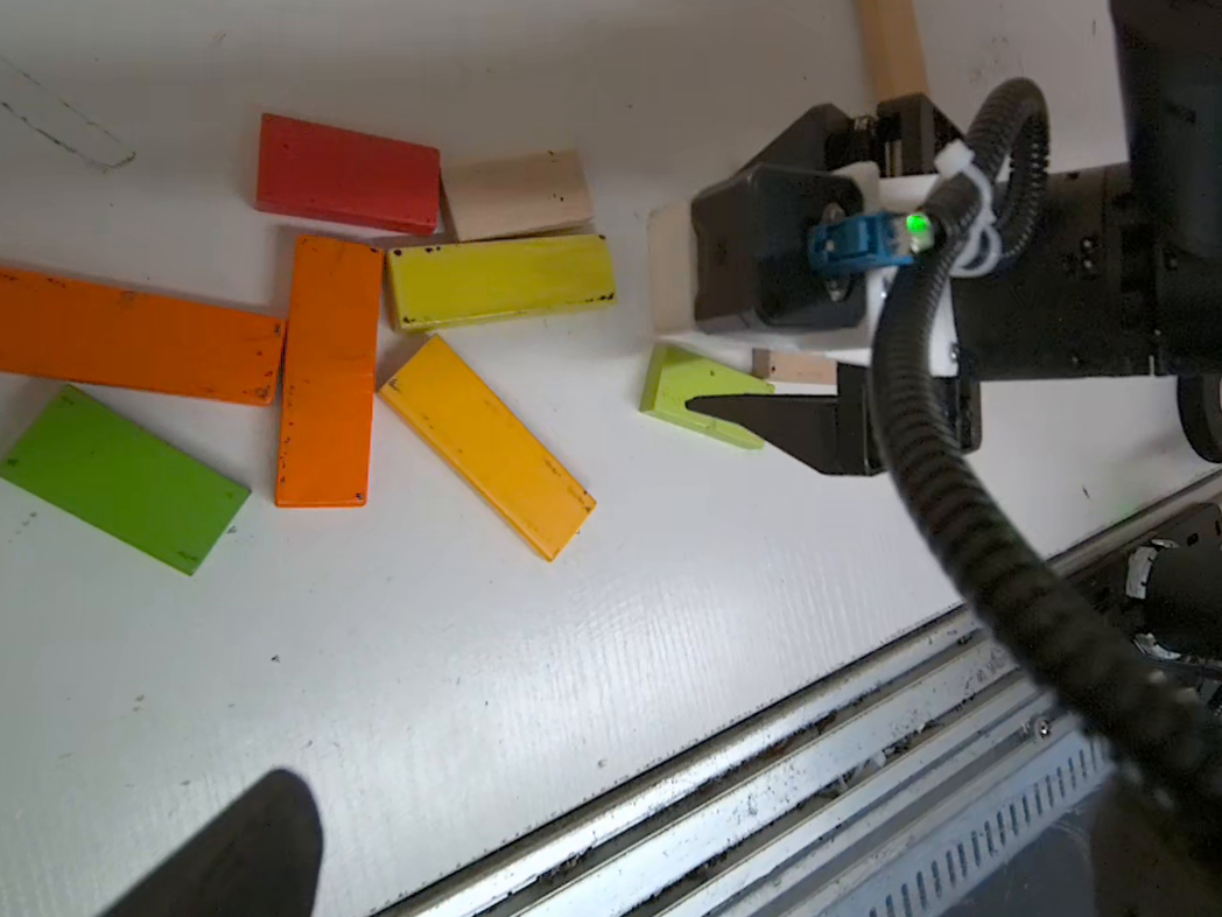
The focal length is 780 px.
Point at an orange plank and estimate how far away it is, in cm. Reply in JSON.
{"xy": [22, 323], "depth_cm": 23.1}
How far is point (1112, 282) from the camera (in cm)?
21.2
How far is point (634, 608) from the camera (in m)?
0.334
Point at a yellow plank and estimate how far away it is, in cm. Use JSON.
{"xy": [449, 406], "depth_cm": 29.0}
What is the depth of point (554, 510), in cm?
30.6
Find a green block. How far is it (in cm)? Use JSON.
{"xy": [84, 459], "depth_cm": 23.5}
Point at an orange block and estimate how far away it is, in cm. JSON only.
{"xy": [332, 270], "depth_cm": 27.5}
